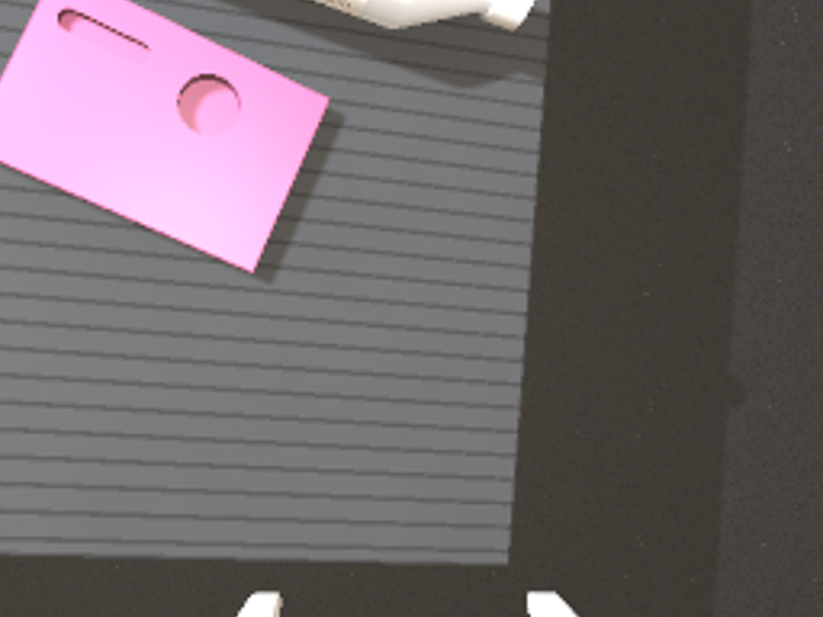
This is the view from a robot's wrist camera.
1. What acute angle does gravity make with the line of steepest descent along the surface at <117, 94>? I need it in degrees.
90
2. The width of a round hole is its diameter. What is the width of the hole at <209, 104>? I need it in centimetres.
2.5
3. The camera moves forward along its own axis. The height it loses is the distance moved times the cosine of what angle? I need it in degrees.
16
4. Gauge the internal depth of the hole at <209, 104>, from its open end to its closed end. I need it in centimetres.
0.9
